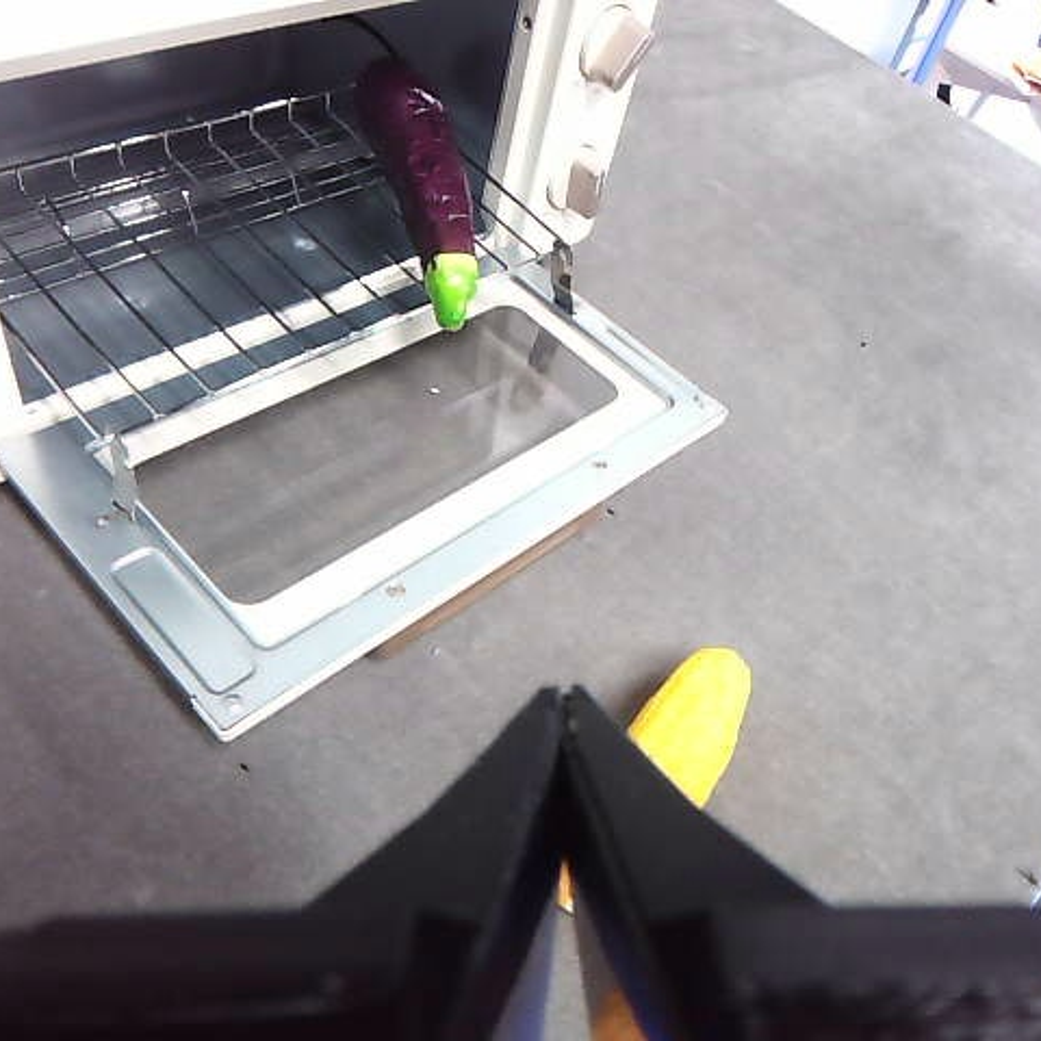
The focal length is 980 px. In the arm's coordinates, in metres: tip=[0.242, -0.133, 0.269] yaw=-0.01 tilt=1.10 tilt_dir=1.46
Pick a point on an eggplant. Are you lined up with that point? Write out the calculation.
Eggplant: pixel (419, 183)
Where the gripper would land, going straight down: below the picture
Offset right in the picture ≈ -0.041 m
Offset up in the picture ≈ 0.366 m
Picture right, in the arm's axes = (cos(yaw), sin(yaw)) = (cos(-0.01), sin(-0.01)) = (1.000, -0.010)
Picture up, in the arm's axes = (-sin(yaw), cos(yaw)) = (0.010, 1.000)
Move = offset right * picture right + offset up * picture up = -0.041 * (1.000, -0.010) + 0.366 * (0.010, 1.000) = (-0.037, 0.366) m
New position = tip + move = (0.242, -0.133) + (-0.037, 0.366) = (0.205, 0.233) m
Length of the move = sqrt((-0.037)^2 + 0.366^2) = 0.368 m
Lined up (within 0.02 m)? 0.368 >= 0.02, so no
